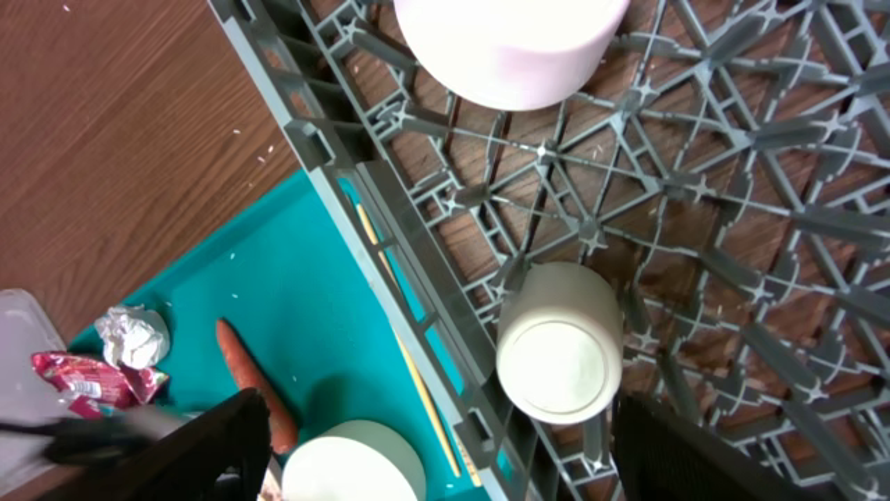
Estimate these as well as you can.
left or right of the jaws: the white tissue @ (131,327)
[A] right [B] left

B

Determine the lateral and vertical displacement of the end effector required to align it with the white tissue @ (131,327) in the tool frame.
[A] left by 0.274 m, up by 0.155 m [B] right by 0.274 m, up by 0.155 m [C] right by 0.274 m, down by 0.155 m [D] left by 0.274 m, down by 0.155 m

D

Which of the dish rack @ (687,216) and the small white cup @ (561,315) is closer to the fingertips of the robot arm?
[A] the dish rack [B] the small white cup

B

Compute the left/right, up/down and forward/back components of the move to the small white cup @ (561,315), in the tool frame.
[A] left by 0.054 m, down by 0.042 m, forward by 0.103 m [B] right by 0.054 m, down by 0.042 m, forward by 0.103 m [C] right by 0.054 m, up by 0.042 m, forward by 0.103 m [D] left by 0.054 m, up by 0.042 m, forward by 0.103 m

B

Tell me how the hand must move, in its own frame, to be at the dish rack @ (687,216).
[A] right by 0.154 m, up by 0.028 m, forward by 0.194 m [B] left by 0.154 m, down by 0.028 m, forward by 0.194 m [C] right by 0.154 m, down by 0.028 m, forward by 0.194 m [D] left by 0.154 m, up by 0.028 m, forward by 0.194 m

C

